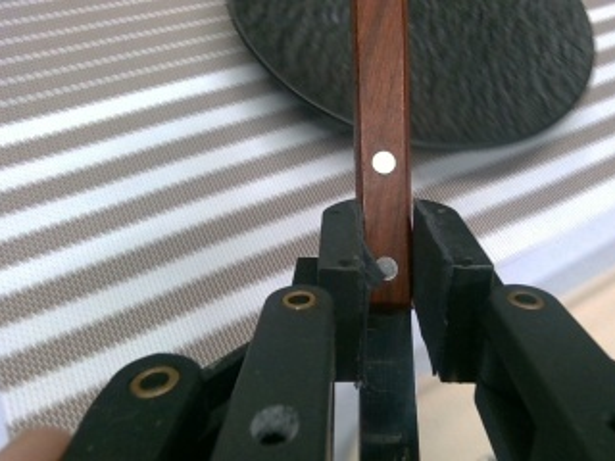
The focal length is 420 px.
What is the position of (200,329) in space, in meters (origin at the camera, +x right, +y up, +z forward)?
(-0.041, -0.038, 0.165)

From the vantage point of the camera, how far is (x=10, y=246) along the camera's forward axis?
17.3 cm

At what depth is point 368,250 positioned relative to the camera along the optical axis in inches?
3.67

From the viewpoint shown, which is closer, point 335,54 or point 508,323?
point 508,323

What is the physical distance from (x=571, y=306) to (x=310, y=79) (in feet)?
0.523

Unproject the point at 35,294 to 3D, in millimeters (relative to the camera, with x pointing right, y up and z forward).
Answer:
(-102, -24, 166)

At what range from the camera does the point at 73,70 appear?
0.212 metres

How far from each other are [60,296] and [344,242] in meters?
0.133

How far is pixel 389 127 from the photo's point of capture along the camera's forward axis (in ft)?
0.309

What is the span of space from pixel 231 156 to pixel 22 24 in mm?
130

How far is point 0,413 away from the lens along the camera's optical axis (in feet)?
0.489

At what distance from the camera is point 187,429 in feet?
0.186

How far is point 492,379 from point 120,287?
5.69 inches

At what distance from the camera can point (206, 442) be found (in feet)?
0.203

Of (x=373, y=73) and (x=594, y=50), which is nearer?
(x=373, y=73)

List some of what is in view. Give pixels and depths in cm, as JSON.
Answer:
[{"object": "wooden utensil handle", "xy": [379, 145], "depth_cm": 9.4}]

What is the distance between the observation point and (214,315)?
0.548ft
